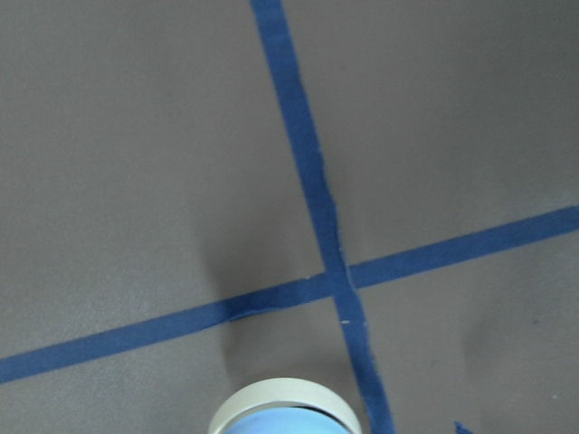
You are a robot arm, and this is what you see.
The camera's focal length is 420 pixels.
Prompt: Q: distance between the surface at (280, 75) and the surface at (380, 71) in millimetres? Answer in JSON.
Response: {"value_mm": 36}

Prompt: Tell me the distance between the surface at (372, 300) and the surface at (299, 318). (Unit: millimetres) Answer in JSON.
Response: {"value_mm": 31}

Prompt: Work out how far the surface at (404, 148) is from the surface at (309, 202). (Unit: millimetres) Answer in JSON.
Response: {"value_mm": 41}

